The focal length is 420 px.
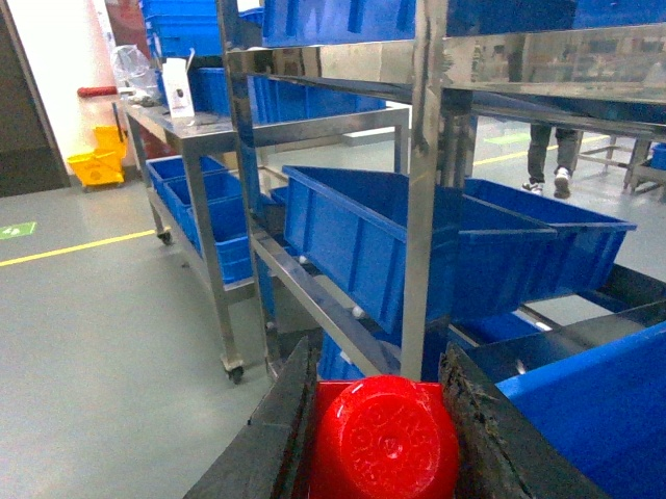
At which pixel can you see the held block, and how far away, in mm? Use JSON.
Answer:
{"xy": [385, 439], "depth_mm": 76}

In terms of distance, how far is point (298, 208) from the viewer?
0.909 meters

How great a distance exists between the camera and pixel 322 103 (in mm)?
1339

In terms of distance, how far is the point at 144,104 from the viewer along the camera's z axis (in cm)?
201.0

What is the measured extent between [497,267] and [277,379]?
707mm

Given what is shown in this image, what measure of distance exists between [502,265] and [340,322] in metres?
0.298

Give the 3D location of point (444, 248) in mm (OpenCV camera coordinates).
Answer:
(109, -11, 430)

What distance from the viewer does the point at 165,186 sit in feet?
6.295

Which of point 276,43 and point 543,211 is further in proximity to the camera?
point 543,211

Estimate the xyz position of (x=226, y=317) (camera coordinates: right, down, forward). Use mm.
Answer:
(-374, 193, 1395)

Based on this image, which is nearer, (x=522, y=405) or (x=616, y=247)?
(x=522, y=405)

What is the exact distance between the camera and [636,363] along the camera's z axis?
390mm

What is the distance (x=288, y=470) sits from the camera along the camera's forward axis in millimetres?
70

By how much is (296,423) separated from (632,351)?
413mm

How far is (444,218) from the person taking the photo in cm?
41.3

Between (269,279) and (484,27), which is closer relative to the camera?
(484,27)

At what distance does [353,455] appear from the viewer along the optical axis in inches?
2.92

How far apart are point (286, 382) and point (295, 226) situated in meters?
0.869
